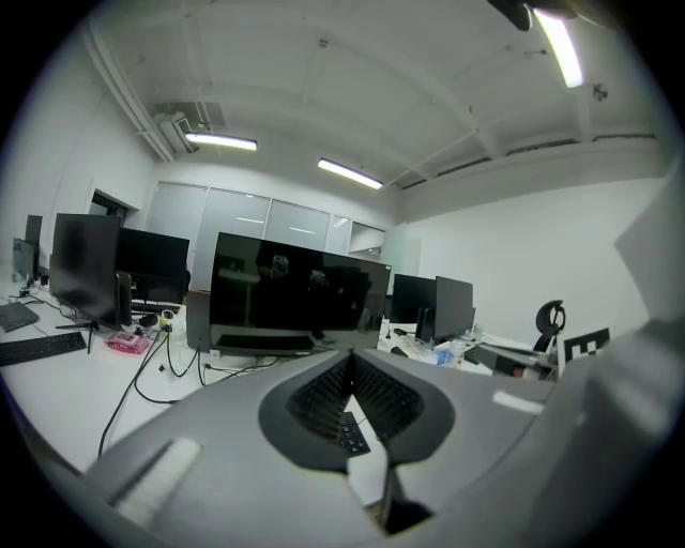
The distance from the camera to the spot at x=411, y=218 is 11.1 feet.
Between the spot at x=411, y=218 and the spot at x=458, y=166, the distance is 4.8 feet.
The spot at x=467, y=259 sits 7.0 feet from the camera.
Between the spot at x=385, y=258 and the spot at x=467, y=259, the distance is 5.6 feet.
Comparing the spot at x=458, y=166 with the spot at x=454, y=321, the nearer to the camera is the spot at x=454, y=321.
